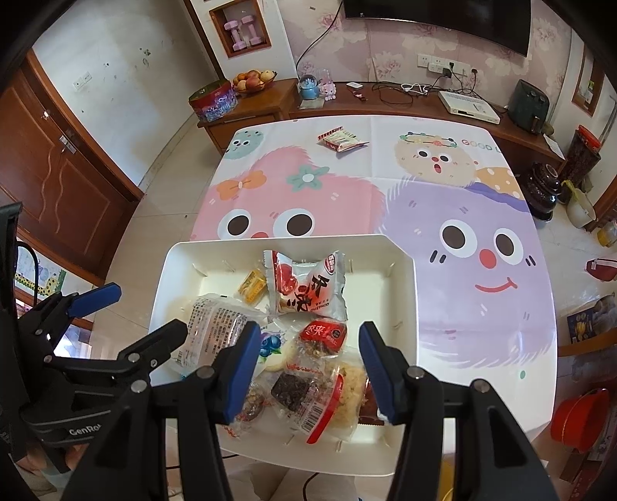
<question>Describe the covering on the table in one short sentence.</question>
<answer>The table has a white cover printed with colourful, fuzzy cartoon faces.</answer>
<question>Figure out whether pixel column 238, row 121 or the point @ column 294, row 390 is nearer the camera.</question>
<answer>The point @ column 294, row 390, by the look of it.</answer>
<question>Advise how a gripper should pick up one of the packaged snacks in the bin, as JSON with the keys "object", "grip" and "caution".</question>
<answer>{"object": "red-and-white snack packet at the top of the pile", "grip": "pinch the packet gently across its sides and lift straight up", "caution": "avoid squeezing hard, as the wrapper could burst or the contents could be crushed"}</answer>
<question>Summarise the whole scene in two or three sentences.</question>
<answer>A black gripper with two blue-padded jaws reaches over a white bin holding assorted packaged foods. The bin is at the near end of a table with a cartoon-print cover, and one more packet lies at the far end. Behind the table are a wooden cabinet with various household items, a wall-mounted screen and floral wallpaper, with a brown door to the left.</answer>
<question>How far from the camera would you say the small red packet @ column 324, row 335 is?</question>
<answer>It's 238 millimeters away.</answer>
